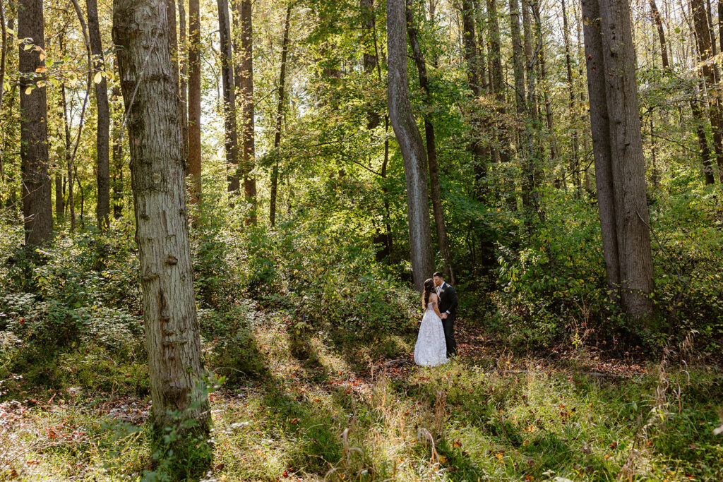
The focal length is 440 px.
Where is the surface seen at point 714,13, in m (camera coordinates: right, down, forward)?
(13.43, -8.68, 16.80)

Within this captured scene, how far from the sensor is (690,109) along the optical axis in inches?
469

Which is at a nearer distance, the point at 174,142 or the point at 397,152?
the point at 174,142

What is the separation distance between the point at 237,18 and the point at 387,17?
38.5 ft

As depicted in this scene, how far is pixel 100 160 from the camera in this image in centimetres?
1409

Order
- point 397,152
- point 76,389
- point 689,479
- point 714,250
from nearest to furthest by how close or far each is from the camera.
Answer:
point 689,479 → point 76,389 → point 714,250 → point 397,152

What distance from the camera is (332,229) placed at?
42.9 feet

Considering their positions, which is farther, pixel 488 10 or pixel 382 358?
pixel 488 10

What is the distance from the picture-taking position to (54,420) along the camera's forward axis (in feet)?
16.0

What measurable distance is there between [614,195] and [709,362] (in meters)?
3.38

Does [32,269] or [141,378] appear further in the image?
[32,269]

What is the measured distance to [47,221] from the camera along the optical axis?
463 inches

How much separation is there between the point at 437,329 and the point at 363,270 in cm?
353

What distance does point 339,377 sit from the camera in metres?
7.29

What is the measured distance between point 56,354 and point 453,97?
11.2 m

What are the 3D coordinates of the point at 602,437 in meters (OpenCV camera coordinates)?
(2.48, 2.03, 4.54)

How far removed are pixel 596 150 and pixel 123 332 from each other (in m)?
9.87

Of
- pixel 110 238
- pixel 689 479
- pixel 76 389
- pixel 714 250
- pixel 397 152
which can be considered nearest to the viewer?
pixel 689 479

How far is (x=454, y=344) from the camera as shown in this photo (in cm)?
835

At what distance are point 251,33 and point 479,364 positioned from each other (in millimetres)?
15967

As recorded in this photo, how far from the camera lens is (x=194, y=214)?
12242mm

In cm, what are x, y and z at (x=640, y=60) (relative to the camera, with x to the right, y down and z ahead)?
(2152, -1393, 3400)

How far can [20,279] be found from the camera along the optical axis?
32.5 ft
